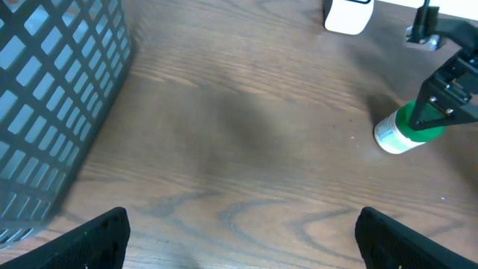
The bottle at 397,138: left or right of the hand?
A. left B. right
B. right
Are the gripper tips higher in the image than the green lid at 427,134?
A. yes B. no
B. no
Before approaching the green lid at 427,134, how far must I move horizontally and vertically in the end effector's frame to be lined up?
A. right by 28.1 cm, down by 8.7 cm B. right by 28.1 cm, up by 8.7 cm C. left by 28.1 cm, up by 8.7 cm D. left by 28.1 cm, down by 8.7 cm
A. right by 28.1 cm, down by 8.7 cm
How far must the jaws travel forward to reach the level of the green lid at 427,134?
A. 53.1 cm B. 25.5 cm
B. 25.5 cm
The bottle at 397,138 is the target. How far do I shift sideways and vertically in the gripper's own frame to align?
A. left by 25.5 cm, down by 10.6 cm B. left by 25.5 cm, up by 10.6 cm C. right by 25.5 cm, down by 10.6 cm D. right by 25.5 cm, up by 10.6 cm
C. right by 25.5 cm, down by 10.6 cm
